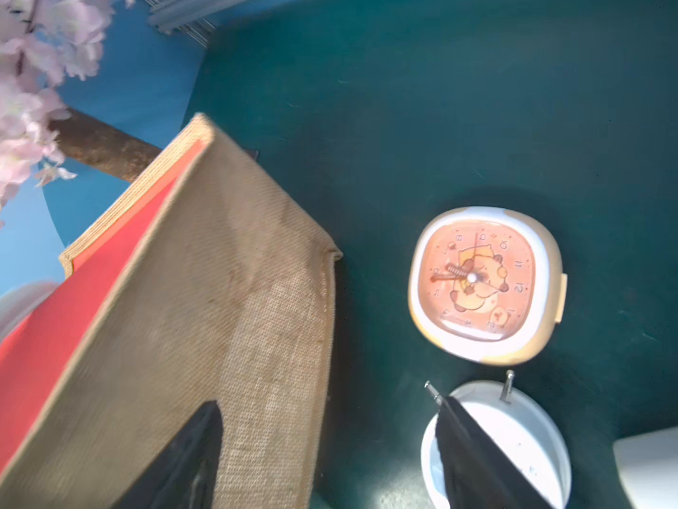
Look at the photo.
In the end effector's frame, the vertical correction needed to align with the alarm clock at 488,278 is 1.0 inches down.
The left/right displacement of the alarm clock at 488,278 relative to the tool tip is 4.5 inches right.
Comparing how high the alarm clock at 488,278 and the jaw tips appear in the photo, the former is higher.
